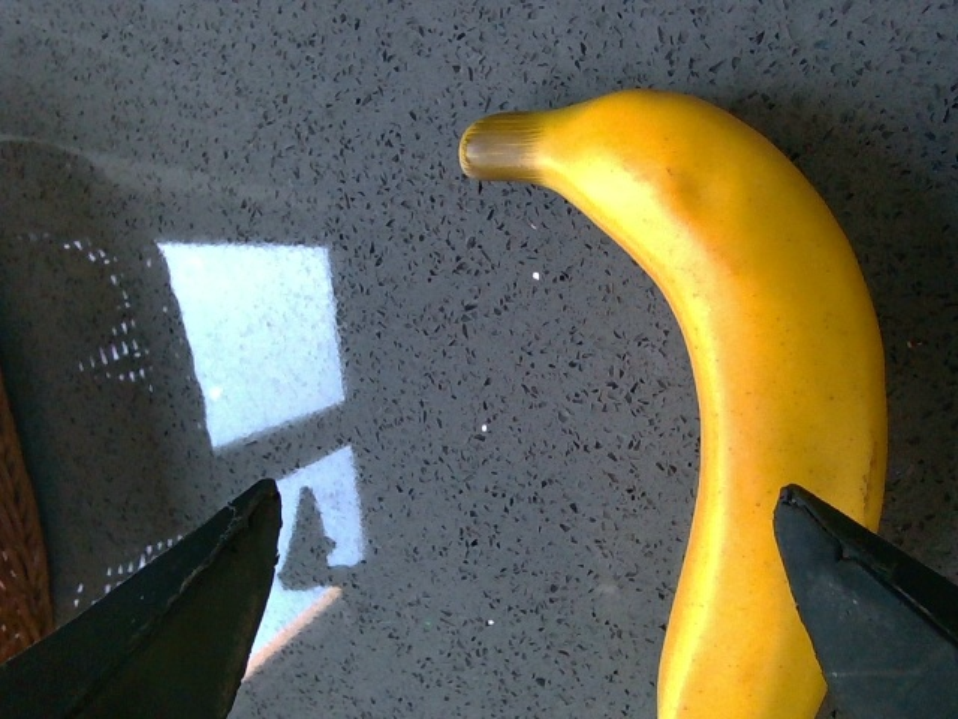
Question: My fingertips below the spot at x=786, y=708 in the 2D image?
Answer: no

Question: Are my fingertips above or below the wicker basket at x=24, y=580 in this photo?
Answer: above

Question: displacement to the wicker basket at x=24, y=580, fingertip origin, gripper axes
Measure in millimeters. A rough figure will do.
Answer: 215 millimeters left, 149 millimeters down, 107 millimeters forward

